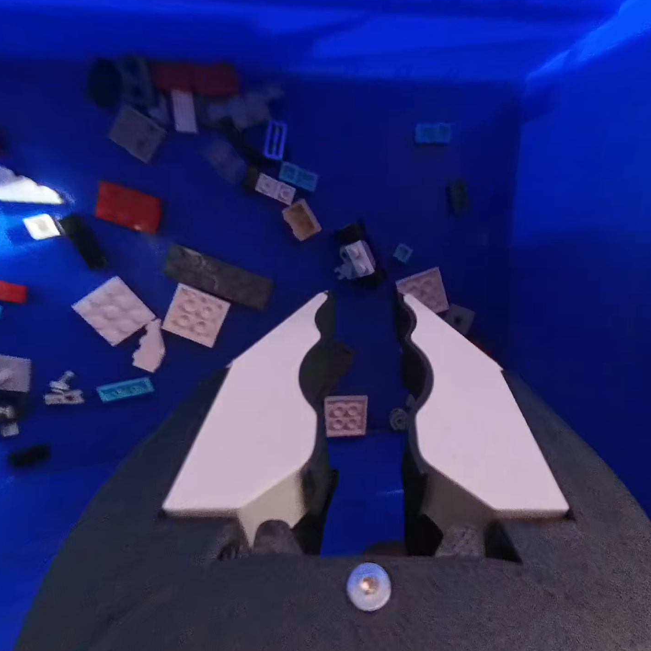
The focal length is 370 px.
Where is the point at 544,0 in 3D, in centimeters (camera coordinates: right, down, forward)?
(7.1, -10.5, 11.4)

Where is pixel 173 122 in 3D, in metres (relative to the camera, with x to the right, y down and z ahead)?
(-0.063, -0.086, 0.168)

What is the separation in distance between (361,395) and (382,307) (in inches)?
2.01

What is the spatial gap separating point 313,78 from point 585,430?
19.4 centimetres

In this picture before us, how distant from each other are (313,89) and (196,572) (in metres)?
0.179

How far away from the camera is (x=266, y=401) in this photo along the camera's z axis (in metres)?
0.087

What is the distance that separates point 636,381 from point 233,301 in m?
0.175

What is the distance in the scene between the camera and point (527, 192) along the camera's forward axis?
0.173 m

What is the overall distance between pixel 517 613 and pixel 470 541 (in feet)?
0.039

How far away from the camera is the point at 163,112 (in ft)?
0.533

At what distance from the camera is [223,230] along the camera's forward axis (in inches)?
7.11

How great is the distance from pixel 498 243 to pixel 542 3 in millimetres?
98

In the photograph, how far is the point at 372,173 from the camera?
177mm

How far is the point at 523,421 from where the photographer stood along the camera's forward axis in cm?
7.7

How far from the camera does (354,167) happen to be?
0.578 ft

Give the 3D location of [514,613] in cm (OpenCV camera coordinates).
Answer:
(2.5, 3.8, 4.5)

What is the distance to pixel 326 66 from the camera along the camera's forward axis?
15.9 centimetres

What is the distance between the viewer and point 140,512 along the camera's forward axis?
0.217 feet
